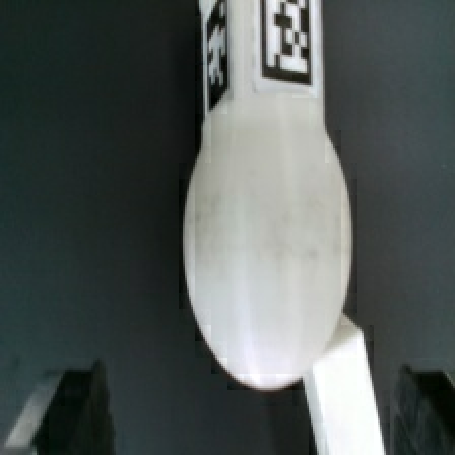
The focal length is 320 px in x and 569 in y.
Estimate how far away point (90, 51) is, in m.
0.14
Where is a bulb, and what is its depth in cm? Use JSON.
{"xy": [267, 236], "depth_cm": 9.0}
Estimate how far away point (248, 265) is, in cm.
9.1
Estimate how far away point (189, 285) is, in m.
0.11
